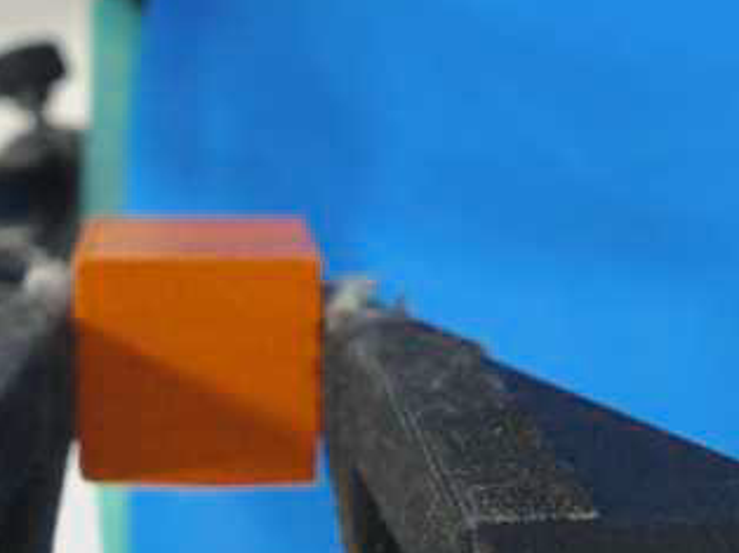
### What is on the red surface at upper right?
The surface at the upper right is blue, not red, and nothing is plainly visible on it.

### Tell me how far into the scene the block located at column 196, row 349 sits, measured from the camera. Answer in centimetres.
I'd say 15.3 cm.

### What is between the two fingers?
An orange block

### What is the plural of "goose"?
Geese

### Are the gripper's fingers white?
No, the fingers are dark grey or black.

